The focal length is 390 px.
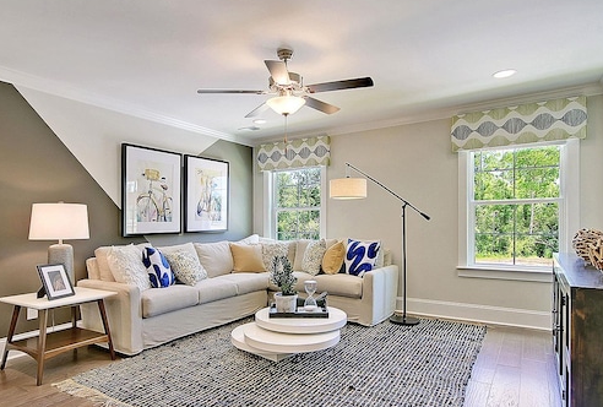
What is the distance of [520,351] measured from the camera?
3449 millimetres

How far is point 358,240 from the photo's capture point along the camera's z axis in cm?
489

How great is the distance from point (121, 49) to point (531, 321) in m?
4.70

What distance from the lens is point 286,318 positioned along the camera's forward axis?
315 centimetres

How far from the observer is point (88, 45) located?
114 inches

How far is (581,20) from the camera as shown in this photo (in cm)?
271

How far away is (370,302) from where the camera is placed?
13.7 ft

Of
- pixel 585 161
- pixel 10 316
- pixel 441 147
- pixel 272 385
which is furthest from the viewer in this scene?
pixel 441 147

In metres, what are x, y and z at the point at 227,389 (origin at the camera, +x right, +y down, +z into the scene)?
(-0.51, 1.28, 2.56)

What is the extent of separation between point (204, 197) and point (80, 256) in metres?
1.83

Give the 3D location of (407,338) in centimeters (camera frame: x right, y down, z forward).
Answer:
(103, 133, 376)

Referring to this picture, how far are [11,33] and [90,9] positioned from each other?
770 mm

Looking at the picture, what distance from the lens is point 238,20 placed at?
255 centimetres

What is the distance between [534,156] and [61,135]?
492cm

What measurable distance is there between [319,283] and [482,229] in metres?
2.00

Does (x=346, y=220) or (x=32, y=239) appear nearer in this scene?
(x=32, y=239)

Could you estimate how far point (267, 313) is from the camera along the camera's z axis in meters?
3.30

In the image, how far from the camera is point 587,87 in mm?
4005

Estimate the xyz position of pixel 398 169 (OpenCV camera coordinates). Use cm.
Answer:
(124, -42, 507)

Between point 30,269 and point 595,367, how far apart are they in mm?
4144

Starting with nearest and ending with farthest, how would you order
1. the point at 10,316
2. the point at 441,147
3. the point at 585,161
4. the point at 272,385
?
1. the point at 272,385
2. the point at 10,316
3. the point at 585,161
4. the point at 441,147

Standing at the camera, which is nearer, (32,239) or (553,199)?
(32,239)
